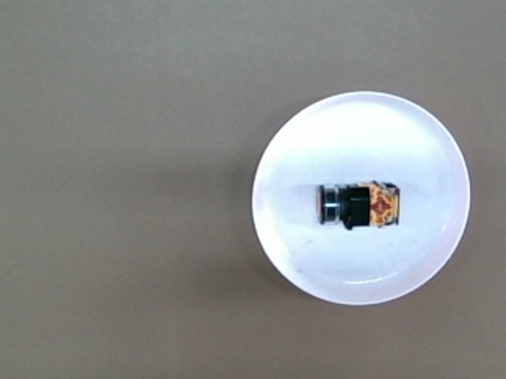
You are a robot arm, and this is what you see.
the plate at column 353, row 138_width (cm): 18.5
